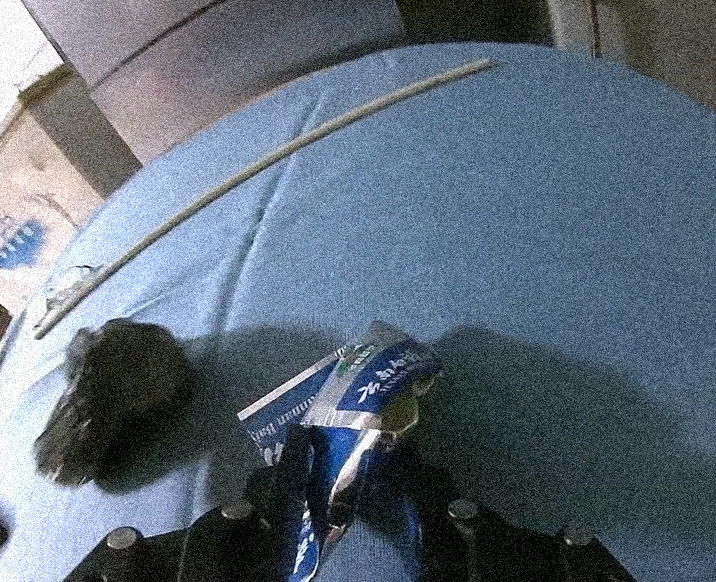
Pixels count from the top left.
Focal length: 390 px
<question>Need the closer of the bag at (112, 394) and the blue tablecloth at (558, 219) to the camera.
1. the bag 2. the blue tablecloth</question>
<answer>1</answer>
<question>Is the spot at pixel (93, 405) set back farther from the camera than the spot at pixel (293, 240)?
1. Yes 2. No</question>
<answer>2</answer>
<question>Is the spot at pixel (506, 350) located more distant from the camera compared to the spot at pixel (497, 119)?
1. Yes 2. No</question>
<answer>2</answer>
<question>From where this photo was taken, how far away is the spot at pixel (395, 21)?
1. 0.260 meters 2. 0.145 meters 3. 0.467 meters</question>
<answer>3</answer>
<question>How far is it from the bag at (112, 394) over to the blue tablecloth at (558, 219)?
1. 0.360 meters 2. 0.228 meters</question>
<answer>2</answer>
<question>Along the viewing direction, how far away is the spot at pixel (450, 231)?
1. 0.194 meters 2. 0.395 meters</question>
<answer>1</answer>
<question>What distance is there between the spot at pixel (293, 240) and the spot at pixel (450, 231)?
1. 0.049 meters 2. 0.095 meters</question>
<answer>2</answer>
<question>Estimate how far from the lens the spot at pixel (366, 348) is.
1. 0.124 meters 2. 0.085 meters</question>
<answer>1</answer>
